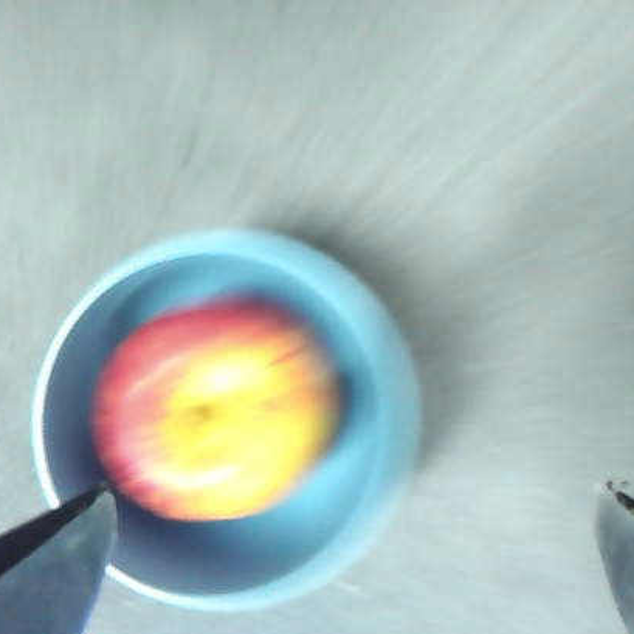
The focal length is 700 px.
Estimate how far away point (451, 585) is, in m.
0.287
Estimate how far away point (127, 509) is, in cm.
23.7
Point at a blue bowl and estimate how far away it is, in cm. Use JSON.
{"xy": [270, 557], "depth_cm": 24.6}
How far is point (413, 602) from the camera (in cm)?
28.7
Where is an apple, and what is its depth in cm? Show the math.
Pixel: (216, 402)
Edge pixels: (189, 307), (241, 517)
Span in pixels = sqrt((241 - 189)**2 + (517 - 307)**2) = 216 px
Real span ~ 7.0 cm
Distance = focal length * real span / span in pixels = 700 * 7.0 / 216 = 22.7 cm
